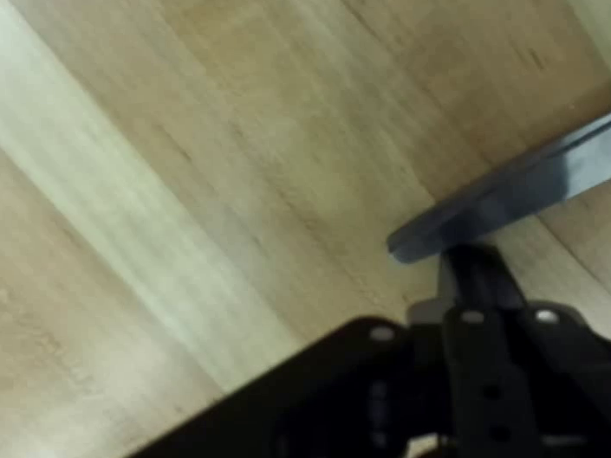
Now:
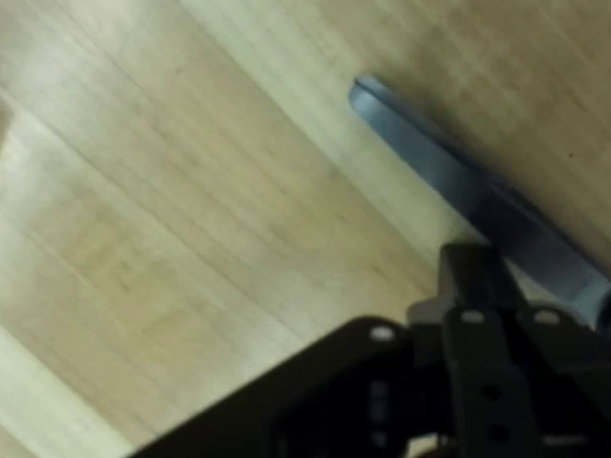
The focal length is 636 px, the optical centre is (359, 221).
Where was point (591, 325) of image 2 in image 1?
moved
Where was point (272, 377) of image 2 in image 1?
on the gripper
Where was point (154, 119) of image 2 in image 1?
out of view
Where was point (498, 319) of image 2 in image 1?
on the gripper
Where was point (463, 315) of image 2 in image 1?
on the gripper
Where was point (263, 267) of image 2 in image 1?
out of view
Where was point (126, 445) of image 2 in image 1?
[145, 170]
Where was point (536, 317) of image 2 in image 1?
on the gripper
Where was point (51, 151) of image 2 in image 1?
out of view
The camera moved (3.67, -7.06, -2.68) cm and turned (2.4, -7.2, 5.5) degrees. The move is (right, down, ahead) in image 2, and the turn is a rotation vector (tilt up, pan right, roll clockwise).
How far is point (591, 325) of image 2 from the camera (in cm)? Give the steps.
Match in image 1: it moved, so can't triangulate
Depth ≈ 16.8 cm
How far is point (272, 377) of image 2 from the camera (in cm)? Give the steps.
Match in image 1: it moves with the camera, so can't triangulate
Depth ≈ 10.6 cm
